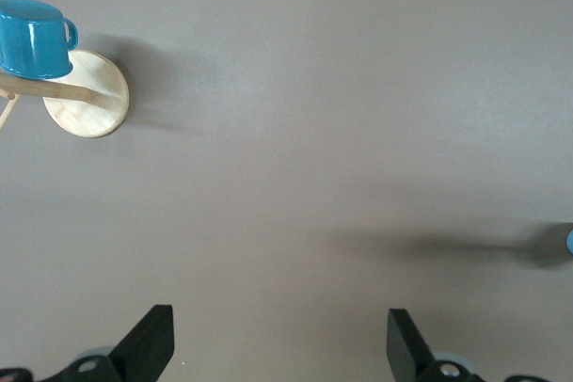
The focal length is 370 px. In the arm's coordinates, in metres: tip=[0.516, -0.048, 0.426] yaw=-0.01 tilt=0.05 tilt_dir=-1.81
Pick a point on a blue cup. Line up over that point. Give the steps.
Blue cup: at (39, 36)
Going straight down, the gripper lands at: (300, 194)
Gap right in the image ≈ -0.288 m
Gap up in the image ≈ 0.210 m
Image right, in the arm's axes = (cos(yaw), sin(yaw)) = (cos(-0.01), sin(-0.01)) = (1.000, -0.010)
Image up, in the arm's axes = (-sin(yaw), cos(yaw)) = (0.010, 1.000)
Move = gap right × image right + gap up × image up = -0.288 × (1.000, -0.010) + 0.210 × (0.010, 1.000) = (-0.286, 0.213) m
New position = tip + move = (0.516, -0.048) + (-0.286, 0.213) = (0.230, 0.165) m
Distance to move = √((-0.286)² + 0.213²) = 0.357 m
Lined up before moving (within 0.02 m)? 0.357 ≥ 0.02, so no
